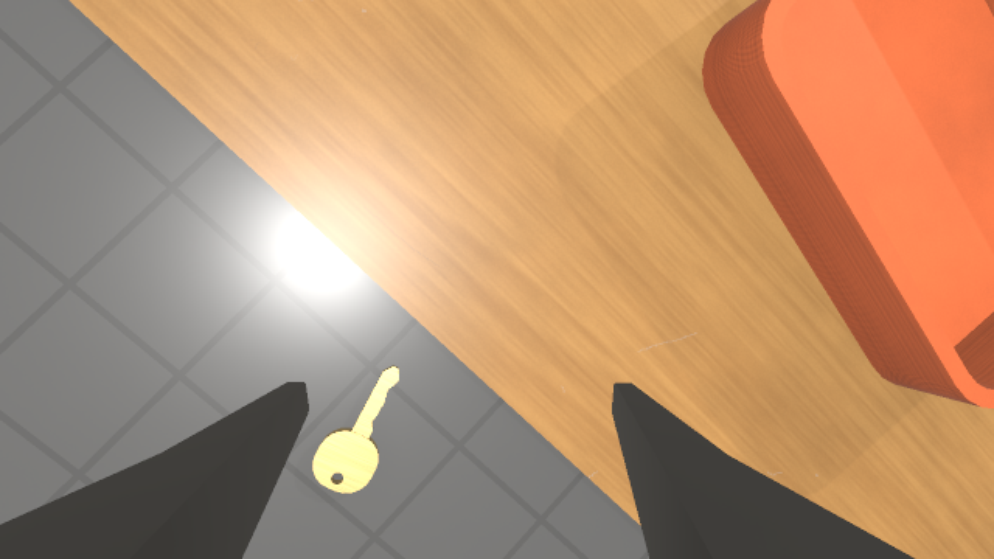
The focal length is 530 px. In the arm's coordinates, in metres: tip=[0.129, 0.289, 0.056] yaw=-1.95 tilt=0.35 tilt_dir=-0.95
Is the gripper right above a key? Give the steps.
Key: at (353, 444)
Spot straight below the gripper: (440, 351)
Error right in the image ≈ -0.029 m
Error up in the image ≈ -0.030 m
Image right, in the arm's axes = (cos(yaw), sin(yaw)) = (cos(-1.95), sin(-1.95)) = (-0.370, -0.929)
Image up, in the arm's axes = (-sin(yaw), cos(yaw)) = (0.929, -0.370)
Move = error right × image right + error up × image up = -0.029 × (-0.370, -0.929) + (-0.030) × (0.929, -0.370) = (-0.017, 0.038) m
New position = tip + move = (0.129, 0.289) + (-0.017, 0.038) = (0.112, 0.327) m
Distance to move = √((-0.017)² + 0.038²) = 0.042 m
Lined up (within 0.02 m)? 0.042 ≥ 0.02, so no
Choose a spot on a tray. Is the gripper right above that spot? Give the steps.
Tray: at (900, 151)
Spot straight below the gripper: (440, 351)
Error right in the image ≈ 0.181 m
Error up in the image ≈ 0.073 m
Image right, in the arm's axes = (cos(yaw), sin(yaw)) = (cos(-1.95), sin(-1.95)) = (-0.370, -0.929)
Image up, in the arm's axes = (-sin(yaw), cos(yaw)) = (0.929, -0.370)
Move = error right × image right + error up × image up = 0.181 × (-0.370, -0.929) + 0.073 × (0.929, -0.370) = (0.001, -0.195) m
New position = tip + move = (0.129, 0.289) + (0.001, -0.195) = (0.130, 0.094) m
Distance to move = √(0.001² + (-0.195)²) = 0.195 m
Lined up (within 0.02 m)? 0.195 ≥ 0.02, so no
